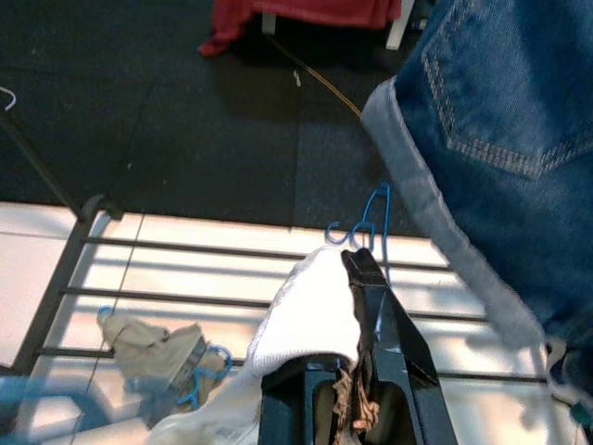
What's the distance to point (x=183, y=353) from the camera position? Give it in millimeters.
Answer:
Approx. 655 mm
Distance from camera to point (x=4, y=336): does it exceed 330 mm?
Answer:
Yes
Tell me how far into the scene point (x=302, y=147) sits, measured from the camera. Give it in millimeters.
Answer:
Approx. 1089 mm
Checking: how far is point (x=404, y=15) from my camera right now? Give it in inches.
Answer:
Approx. 50.8 in
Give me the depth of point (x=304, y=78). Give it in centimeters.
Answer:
Approx. 124.5 cm
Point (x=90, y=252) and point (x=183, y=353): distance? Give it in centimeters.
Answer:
Approx. 38.4 cm
